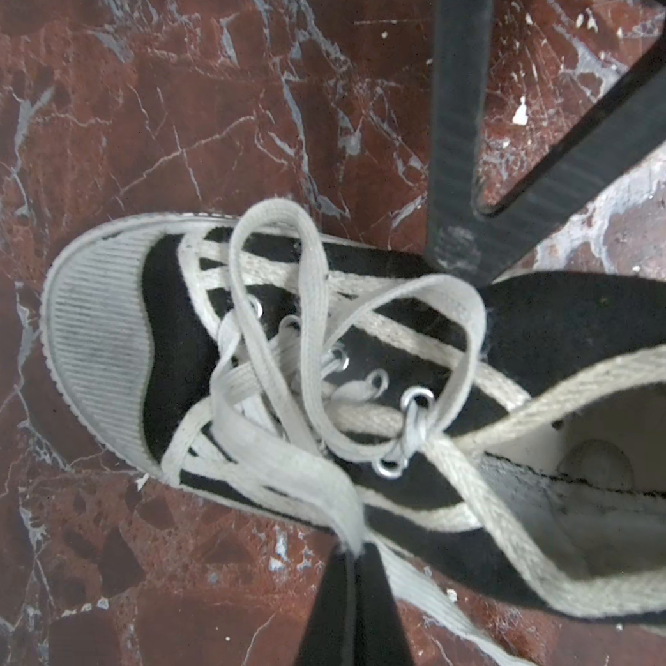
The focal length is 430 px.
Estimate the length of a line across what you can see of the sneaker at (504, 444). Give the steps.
True span ~ 7.2 cm
Edges: (475, 590), (539, 273)
Span in the image = sqrt((539 - 475)**2 + (590 - 273)**2) = 323 px
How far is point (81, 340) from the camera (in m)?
0.143
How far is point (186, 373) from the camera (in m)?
0.140
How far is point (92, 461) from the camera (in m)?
0.194
